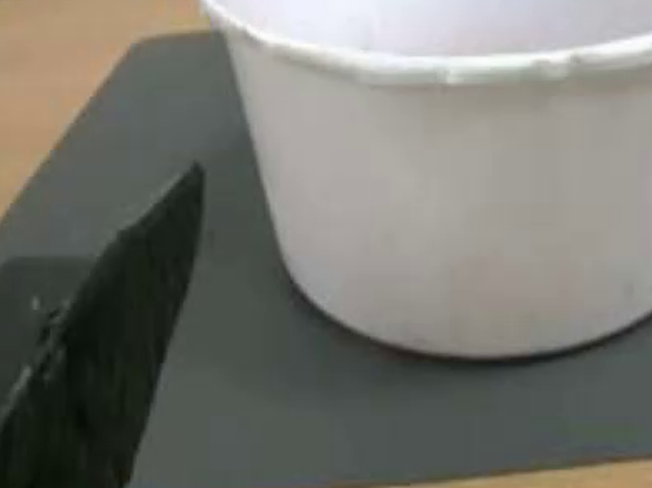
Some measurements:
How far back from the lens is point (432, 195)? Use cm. 24.9 cm
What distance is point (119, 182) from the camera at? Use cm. 43.2 cm
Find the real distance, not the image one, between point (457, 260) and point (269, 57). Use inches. 3.0 in
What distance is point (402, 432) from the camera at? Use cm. 26.8 cm
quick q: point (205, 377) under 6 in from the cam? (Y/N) N
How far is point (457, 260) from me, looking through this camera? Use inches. 10.2 in
